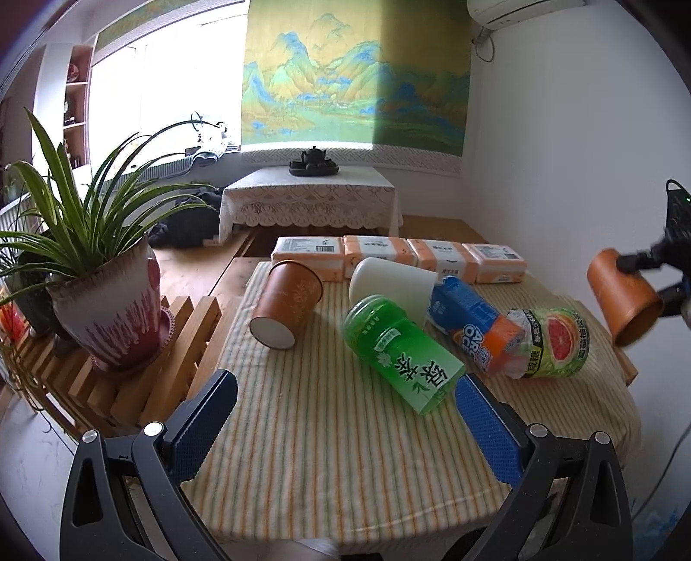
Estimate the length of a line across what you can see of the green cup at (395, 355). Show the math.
Real size ≈ 5.8 cm
Opposite edges: (379, 373), (421, 328)
Size in pixels = √((421 − 379)² + (373 − 328)²) = 62 px
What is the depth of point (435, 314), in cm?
31.0
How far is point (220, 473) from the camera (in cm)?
16.4
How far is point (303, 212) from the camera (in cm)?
104.9
